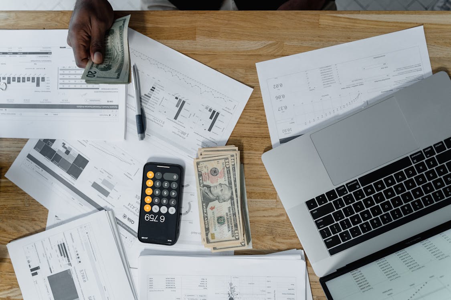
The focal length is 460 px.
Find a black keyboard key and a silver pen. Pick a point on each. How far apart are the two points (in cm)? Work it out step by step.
Black keyboard key: at (385, 171), depth ≈ 78.2 cm
Silver pen: at (138, 103), depth ≈ 82.8 cm
Gap in the image plane ≈ 44.2 cm
Depth gap = 82.8 − 78.2 = 4.6 cm
Straight-line distance = √(gap in the image plane² + depth gap²) = √(44.2² + 4.6²) = 44.4 cm
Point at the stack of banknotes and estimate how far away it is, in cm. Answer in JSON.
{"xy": [222, 199], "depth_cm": 80.8}
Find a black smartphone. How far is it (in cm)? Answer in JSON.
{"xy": [160, 203], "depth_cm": 81.9}
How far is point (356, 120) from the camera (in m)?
0.795
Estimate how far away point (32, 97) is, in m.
0.845
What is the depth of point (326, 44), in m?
0.815
